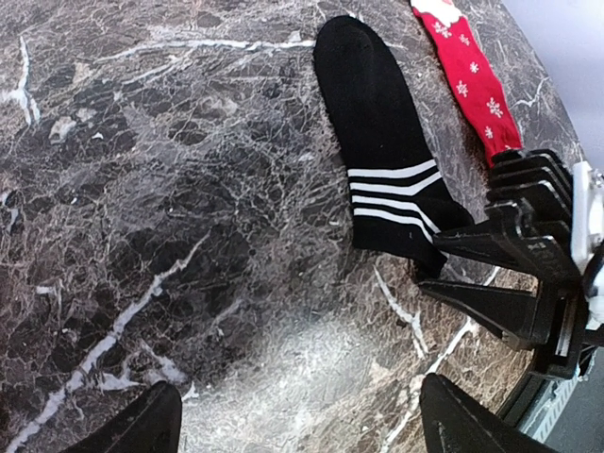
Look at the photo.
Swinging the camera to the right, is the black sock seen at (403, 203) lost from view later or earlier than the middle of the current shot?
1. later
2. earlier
1

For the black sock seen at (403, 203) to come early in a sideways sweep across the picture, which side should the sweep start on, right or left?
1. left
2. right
2

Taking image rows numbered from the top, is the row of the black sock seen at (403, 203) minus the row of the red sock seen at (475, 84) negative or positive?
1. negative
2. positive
2

